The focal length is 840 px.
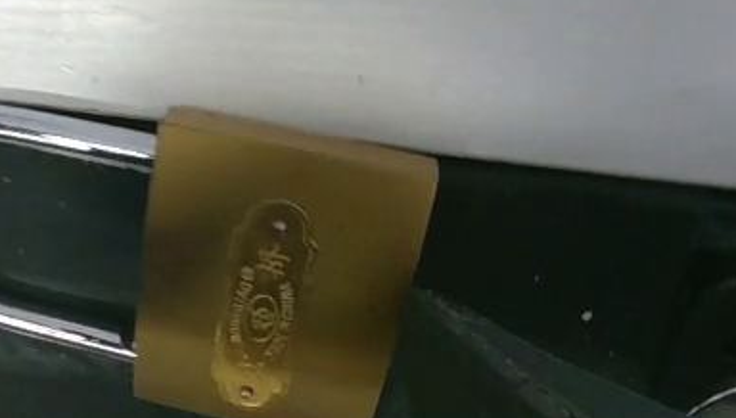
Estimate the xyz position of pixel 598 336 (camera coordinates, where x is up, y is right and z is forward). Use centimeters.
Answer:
(-2.5, 4.4, 17.4)

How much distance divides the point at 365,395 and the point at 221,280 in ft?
0.122

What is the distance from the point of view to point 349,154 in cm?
14.8

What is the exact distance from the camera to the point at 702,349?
0.554 ft

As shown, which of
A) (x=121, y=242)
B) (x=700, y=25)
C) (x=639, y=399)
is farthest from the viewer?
(x=121, y=242)

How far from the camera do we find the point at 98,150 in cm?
15.6

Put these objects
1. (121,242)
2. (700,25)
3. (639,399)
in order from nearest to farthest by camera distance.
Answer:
(639,399) → (700,25) → (121,242)

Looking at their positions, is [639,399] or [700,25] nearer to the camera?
[639,399]

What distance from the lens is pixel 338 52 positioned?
148 mm

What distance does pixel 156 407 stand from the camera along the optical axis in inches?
7.46

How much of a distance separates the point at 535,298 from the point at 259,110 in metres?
0.065

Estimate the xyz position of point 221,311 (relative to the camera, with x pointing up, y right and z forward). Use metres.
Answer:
(-0.020, -0.028, 0.158)

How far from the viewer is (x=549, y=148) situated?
15.5 cm

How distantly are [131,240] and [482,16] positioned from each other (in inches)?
3.20

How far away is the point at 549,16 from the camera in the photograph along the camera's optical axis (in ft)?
0.470

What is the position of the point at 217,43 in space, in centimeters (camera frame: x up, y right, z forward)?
(3.0, -2.7, 14.8)

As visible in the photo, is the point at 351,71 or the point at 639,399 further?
the point at 351,71

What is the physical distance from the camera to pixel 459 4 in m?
0.143

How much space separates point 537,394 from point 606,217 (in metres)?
0.069

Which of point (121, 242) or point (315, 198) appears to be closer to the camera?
point (315, 198)

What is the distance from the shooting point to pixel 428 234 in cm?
16.4

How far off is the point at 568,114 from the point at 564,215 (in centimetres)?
2.0

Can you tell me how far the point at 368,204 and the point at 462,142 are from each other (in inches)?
0.83
